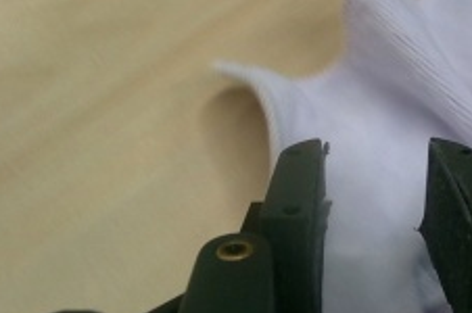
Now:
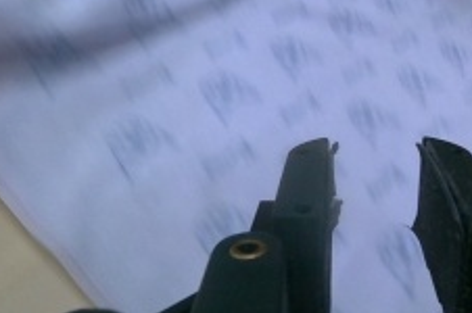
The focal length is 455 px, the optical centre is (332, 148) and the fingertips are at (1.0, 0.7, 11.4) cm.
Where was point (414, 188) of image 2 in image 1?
[422, 189]
